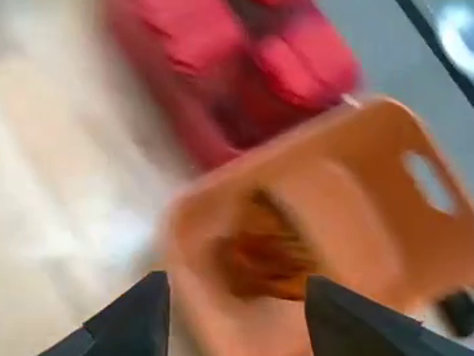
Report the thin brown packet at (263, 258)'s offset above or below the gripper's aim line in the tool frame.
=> 61 mm down
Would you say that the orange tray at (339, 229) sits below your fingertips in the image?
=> No
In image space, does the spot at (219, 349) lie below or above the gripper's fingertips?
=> Below
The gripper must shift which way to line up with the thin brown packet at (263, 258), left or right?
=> Right
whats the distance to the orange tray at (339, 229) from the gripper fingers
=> 229 mm
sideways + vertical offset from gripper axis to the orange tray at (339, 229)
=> 93 mm right, 64 mm down
